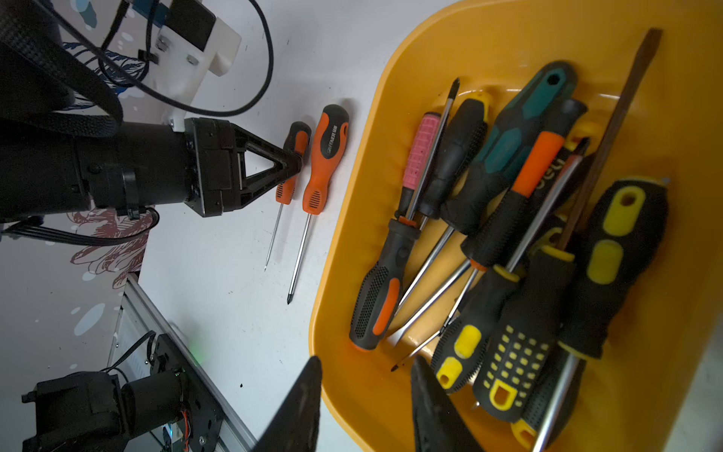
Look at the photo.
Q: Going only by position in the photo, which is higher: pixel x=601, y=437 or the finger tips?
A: The finger tips.
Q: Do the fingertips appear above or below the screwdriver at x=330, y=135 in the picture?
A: Below.
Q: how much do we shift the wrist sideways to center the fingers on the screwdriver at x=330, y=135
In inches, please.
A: Left: 1.2 inches.
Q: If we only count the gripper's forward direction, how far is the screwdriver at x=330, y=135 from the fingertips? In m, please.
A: 0.177 metres.
